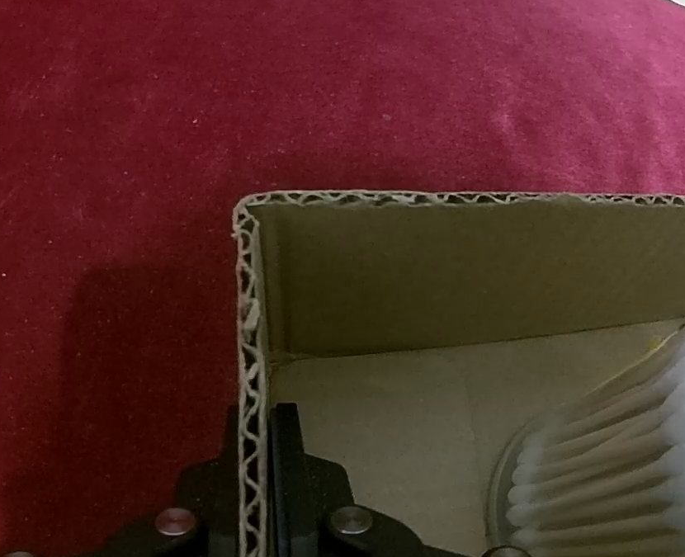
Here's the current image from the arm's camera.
In this image, the depth of the cardboard box @ 254,347 is roughly 7.2 cm.
The estimated distance from the cardboard box @ 254,347 to the point at 347,86 is 15.2 cm.
For the point at 277,533 versus the point at 526,104, closer to the camera is the point at 277,533.
Of the point at 517,35 and the point at 221,483, the one sitting further away is the point at 517,35.
The segment joining the point at 221,483 and the point at 476,110 has a length of 17.3 cm.
Of the two, the point at 55,480 and the point at 476,110, the farther is the point at 476,110.
The point at 347,86 sits 19.6 cm from the camera.
The point at 277,533 and the point at 517,35 sit about 24.9 cm from each other.
